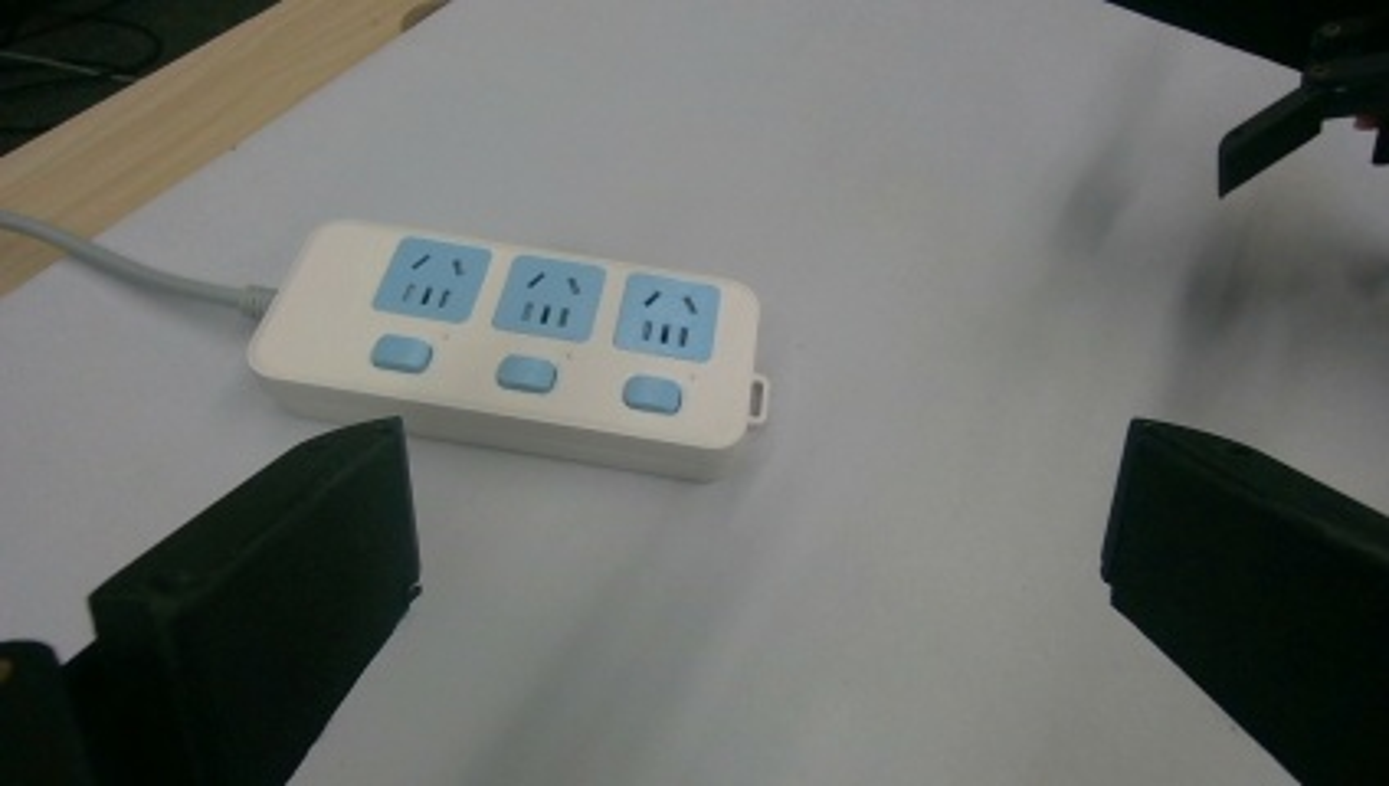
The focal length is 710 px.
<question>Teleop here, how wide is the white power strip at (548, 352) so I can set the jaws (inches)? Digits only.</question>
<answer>2.9</answer>
